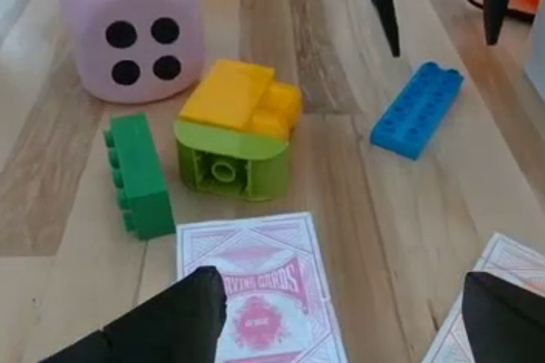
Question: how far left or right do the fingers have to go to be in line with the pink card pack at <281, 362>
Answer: I'd say 0.7in left.

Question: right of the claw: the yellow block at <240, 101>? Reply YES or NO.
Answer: NO.

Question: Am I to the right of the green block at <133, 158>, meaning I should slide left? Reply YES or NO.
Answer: YES.

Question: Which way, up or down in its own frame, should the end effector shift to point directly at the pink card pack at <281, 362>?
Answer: Move down.

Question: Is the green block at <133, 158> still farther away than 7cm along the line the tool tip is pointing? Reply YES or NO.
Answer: YES.

